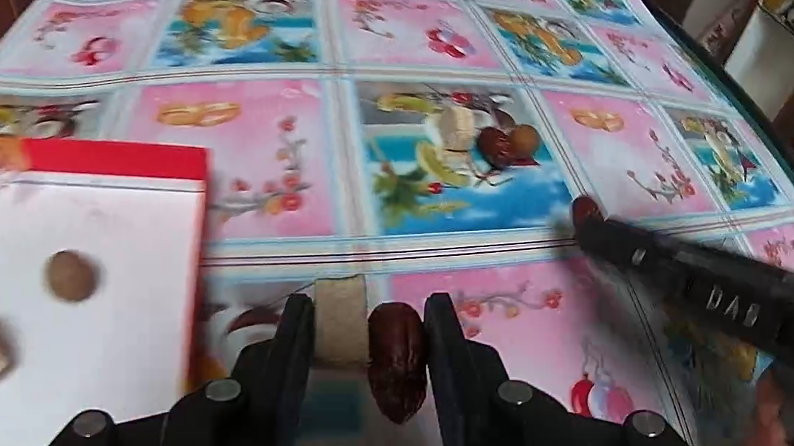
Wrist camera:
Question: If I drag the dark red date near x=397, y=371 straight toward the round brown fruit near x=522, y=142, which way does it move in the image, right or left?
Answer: Right.

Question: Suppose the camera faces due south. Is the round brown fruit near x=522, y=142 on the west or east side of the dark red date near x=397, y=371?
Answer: West.

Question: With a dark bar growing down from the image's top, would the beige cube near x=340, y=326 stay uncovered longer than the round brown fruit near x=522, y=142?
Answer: Yes.

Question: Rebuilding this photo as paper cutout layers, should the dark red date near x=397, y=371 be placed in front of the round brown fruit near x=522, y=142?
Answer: Yes.

